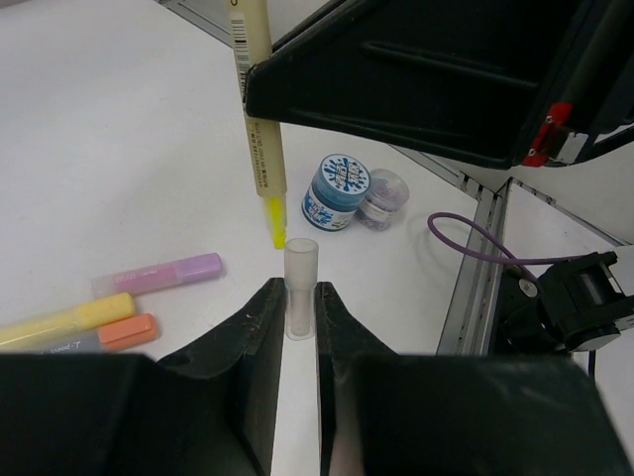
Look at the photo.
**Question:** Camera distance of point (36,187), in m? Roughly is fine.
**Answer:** The depth of point (36,187) is 0.38 m.

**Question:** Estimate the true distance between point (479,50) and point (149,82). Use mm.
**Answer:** A straight line from point (479,50) to point (149,82) would be 517 mm long.

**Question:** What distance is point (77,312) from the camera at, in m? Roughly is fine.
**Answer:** The range from the camera to point (77,312) is 0.32 m.

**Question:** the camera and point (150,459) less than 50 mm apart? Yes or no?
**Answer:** Yes.

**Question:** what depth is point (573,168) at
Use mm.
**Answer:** Relative to the camera, point (573,168) sits at a depth of 644 mm.

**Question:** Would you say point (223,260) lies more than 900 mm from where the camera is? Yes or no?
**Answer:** No.

